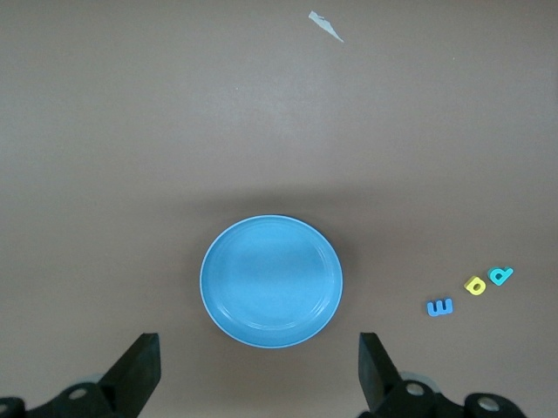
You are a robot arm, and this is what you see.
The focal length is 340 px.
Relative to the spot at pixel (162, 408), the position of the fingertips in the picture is higher.
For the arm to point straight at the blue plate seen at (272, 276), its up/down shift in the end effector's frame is 6 cm down.
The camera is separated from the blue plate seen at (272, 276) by 48 cm.
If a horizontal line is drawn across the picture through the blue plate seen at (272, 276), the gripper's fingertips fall below it.
